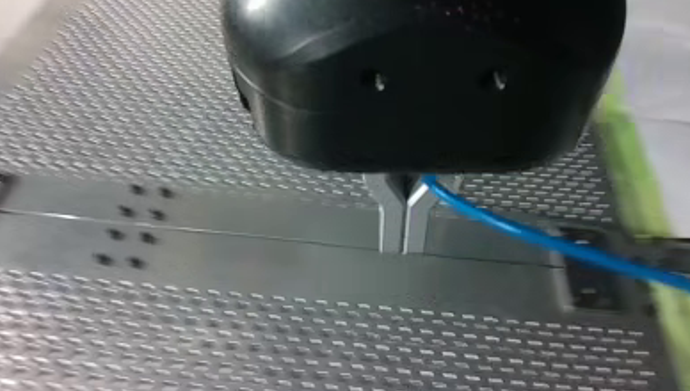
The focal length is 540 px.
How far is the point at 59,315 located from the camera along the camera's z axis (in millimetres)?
477

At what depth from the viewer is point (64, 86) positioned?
0.686 metres

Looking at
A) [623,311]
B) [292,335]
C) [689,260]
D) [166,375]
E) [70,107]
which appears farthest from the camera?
[70,107]

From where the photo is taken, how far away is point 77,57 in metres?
0.727

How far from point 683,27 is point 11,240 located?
1.021 m

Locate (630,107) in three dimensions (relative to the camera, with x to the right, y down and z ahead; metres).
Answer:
(0.388, -0.120, 0.729)

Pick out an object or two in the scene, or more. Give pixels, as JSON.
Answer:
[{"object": "blue cable", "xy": [534, 239]}, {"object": "black housing", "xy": [425, 71]}]

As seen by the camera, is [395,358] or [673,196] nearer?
[395,358]

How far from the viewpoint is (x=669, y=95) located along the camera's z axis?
76.2 centimetres

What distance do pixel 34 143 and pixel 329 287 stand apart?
37.6 cm

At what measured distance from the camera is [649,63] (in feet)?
2.676

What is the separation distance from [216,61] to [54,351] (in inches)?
16.84

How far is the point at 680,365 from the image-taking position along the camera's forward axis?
18.79 inches

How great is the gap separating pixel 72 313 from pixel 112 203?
0.128 meters

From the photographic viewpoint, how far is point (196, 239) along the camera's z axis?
541 millimetres

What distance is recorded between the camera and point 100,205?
1.842 feet

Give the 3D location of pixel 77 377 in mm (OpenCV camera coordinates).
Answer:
(-215, 147, 440)

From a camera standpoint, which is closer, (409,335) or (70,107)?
(409,335)
